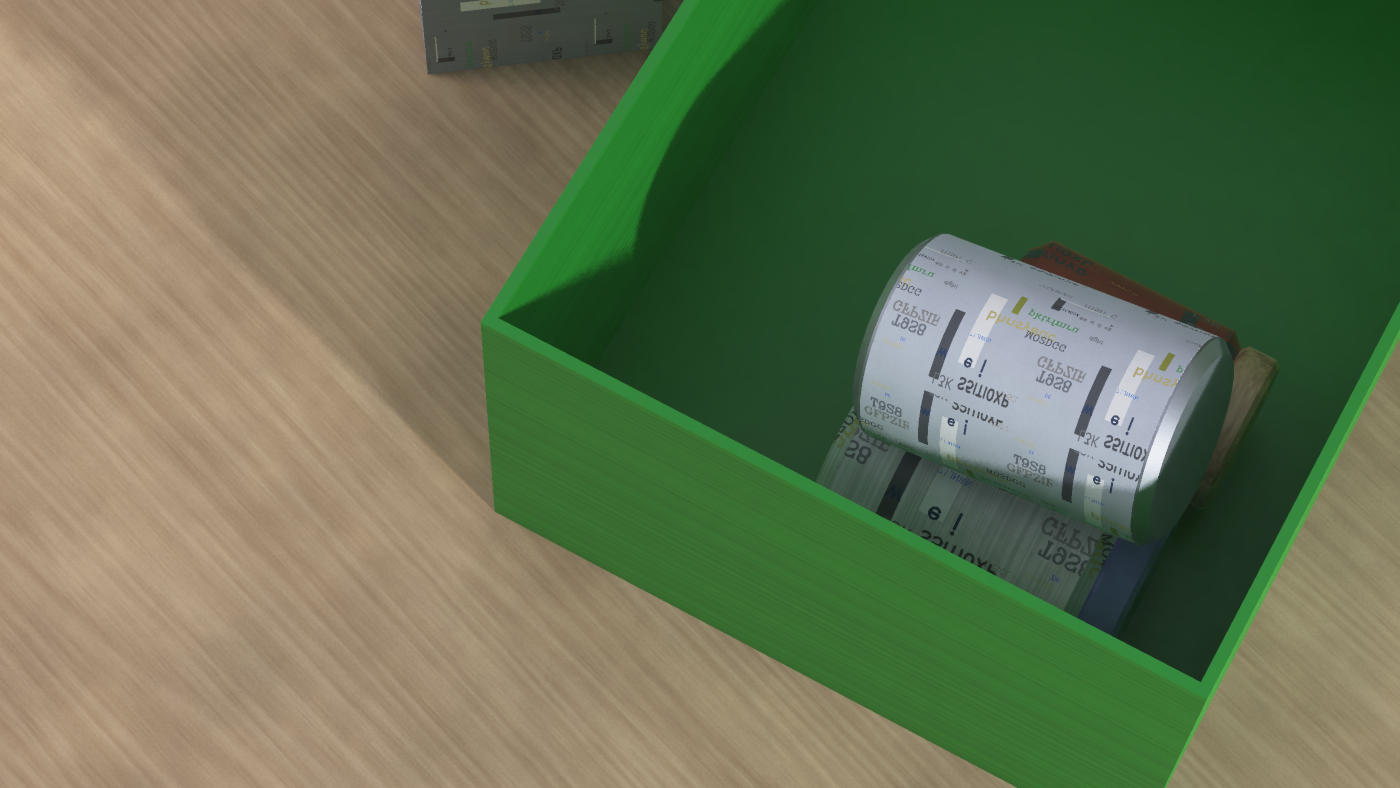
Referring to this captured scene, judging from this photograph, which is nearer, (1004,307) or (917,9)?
(1004,307)

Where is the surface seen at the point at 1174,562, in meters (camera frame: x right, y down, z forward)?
(0.172, 0.061, 1.337)

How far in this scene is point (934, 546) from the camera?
1.16 metres

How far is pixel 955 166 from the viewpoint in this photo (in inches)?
54.99

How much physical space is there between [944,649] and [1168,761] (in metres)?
0.08

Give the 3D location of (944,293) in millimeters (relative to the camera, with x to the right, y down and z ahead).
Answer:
(81, -33, 1219)

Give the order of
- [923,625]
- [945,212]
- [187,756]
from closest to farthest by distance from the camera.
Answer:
1. [923,625]
2. [187,756]
3. [945,212]

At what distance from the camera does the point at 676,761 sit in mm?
1306

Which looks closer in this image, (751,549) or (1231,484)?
(751,549)

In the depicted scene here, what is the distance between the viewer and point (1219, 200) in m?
1.39

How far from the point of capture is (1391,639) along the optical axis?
1330mm

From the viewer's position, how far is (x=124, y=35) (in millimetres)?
1413

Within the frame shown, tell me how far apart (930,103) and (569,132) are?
13.8 centimetres

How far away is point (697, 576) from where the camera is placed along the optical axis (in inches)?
50.69

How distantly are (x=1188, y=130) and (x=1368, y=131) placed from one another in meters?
0.07

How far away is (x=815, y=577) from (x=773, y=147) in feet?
0.76

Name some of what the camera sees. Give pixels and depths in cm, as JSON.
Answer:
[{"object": "can", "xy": [1043, 387], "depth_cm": 120.1}]

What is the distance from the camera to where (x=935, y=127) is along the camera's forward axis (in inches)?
55.24
